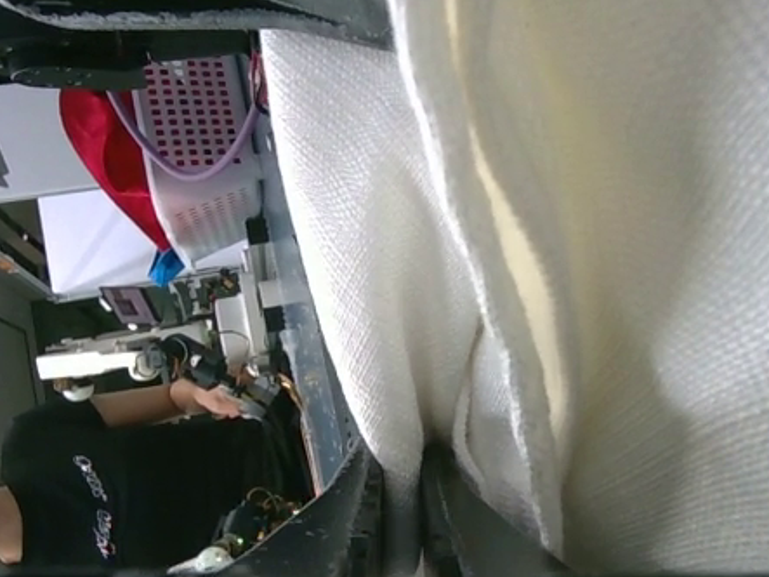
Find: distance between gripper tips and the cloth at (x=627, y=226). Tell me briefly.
It's 8 centimeters.
